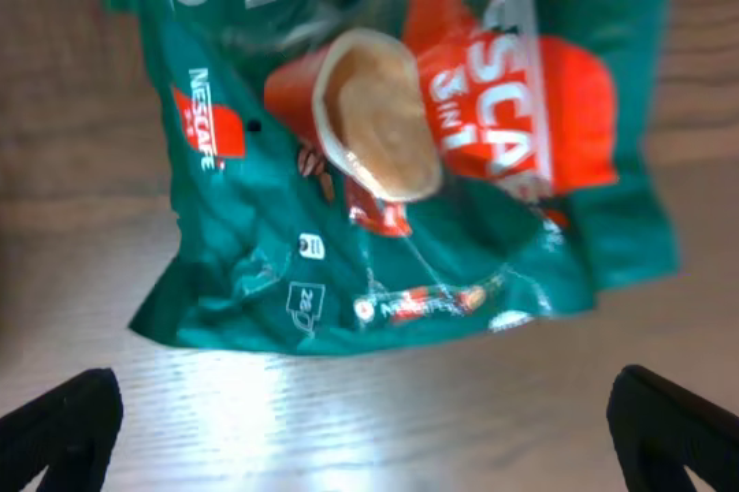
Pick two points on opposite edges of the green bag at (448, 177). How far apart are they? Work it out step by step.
True size ≈ 21.7 cm
Endpoints: (173, 177), (646, 177)
Size in the image = 646 - 173 = 473 px
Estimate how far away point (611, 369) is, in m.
0.267
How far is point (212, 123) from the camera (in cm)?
17.2
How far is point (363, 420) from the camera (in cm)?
26.6
